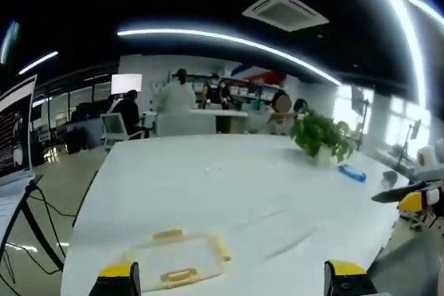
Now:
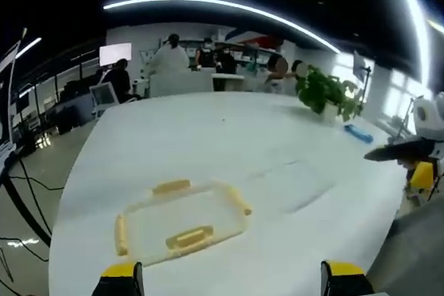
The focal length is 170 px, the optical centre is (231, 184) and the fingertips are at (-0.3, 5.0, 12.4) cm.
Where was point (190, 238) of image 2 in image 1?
[179, 276]
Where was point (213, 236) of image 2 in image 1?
[197, 276]
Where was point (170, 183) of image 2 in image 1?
[166, 231]
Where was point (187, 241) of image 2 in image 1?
[176, 278]
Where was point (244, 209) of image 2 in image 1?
[224, 256]
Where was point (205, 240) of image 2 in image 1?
[190, 278]
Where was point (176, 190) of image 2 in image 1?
[171, 237]
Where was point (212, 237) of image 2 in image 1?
[196, 277]
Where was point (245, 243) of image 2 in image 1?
[223, 284]
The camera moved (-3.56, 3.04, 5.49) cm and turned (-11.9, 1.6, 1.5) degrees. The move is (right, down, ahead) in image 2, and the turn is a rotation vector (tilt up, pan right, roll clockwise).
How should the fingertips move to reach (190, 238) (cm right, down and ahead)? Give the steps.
Same point in image 1: (179, 276)
Lens distortion: too large to triangulate
Depth by eye ≈ 18.4 cm
Right of the camera ≈ -4.8 cm
Down from the camera ≈ 6.2 cm
Offset = (right, down, depth) - fingertips = (-4.8, 6.2, 18.4) - (-0.3, 5.0, 12.4) = (-4.5, 1.2, 6.0) cm
Is that point where the fingertips would close? no
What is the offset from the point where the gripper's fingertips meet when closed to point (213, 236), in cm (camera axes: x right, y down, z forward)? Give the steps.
Same point in image 1: (197, 276)
Lens distortion: too large to triangulate
Depth by eye ≈ 20.3 cm
Right of the camera ≈ -2.3 cm
Down from the camera ≈ 6.5 cm
Offset = (right, down, depth) - fingertips = (-2.3, 6.5, 20.3) - (-0.3, 5.0, 12.4) = (-2.0, 1.5, 7.9) cm
Is that point where the fingertips would close? no
